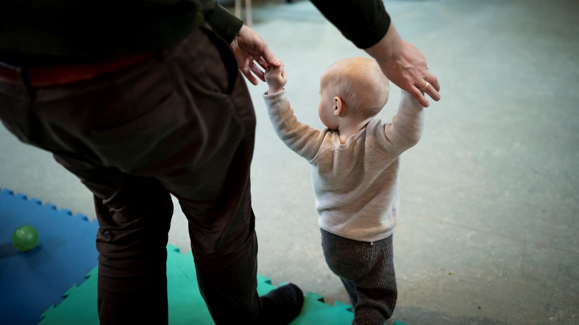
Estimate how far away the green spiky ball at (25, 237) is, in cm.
156.6
